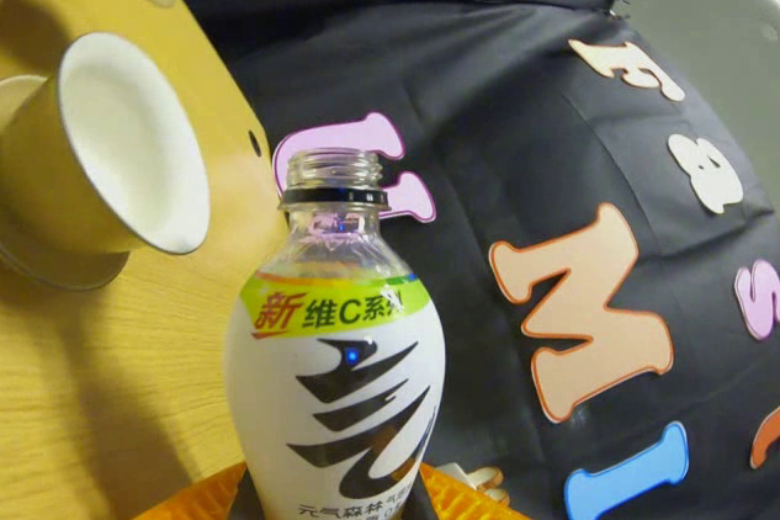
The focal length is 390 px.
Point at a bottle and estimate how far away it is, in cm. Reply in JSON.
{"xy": [332, 328], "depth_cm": 7.6}
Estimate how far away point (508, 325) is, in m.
0.516
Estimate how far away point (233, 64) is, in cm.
67.7
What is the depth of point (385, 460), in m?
0.084
